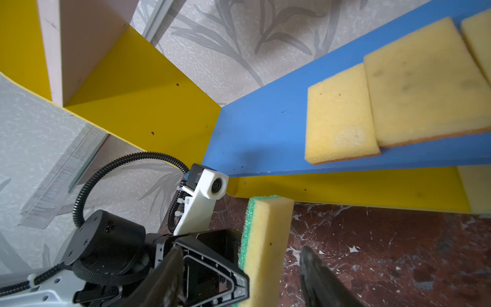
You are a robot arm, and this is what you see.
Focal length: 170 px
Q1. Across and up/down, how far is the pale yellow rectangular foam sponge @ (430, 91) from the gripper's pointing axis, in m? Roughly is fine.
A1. Right 0.17 m / up 0.07 m.

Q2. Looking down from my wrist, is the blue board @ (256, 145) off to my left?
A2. No.

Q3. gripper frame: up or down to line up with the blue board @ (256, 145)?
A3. Down.

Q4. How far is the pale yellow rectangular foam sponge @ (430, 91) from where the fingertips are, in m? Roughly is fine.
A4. About 0.21 m.

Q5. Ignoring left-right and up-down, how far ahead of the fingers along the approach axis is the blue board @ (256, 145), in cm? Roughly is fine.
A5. About 23 cm.

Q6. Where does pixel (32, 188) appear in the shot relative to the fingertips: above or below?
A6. Above.

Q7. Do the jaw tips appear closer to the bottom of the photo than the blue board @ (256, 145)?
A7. Yes.

